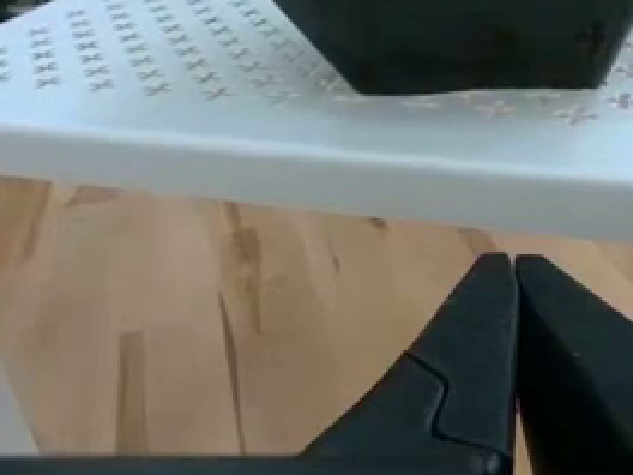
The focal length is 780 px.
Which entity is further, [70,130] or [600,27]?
[70,130]

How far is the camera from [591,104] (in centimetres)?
14.8

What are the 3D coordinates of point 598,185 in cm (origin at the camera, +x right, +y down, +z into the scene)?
(4.7, -0.8, 12.5)

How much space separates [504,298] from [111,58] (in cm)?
15.1

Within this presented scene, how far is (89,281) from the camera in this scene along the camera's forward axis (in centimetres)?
40.4

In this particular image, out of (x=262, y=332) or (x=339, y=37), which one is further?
(x=262, y=332)

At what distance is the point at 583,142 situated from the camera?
13.6 centimetres

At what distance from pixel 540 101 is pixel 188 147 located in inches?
2.82

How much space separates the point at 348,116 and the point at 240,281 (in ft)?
0.760

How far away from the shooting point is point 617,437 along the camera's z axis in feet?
0.205

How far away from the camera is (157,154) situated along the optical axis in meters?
0.166

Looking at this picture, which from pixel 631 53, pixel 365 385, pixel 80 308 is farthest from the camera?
pixel 80 308

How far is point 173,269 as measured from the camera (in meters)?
0.402

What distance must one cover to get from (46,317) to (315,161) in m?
0.269

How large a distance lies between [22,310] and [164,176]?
0.253m

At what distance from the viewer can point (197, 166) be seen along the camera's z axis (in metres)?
0.162

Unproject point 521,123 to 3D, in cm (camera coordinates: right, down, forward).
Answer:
(4.0, -2.2, 14.6)

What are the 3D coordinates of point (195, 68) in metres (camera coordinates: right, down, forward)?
(-0.029, -0.042, 0.196)

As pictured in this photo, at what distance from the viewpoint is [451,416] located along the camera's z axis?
0.064 metres

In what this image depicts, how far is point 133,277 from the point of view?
40.2 cm

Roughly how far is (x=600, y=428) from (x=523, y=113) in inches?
3.66

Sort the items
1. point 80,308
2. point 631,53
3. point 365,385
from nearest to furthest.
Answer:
1. point 631,53
2. point 365,385
3. point 80,308

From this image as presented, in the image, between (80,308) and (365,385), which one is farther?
(80,308)
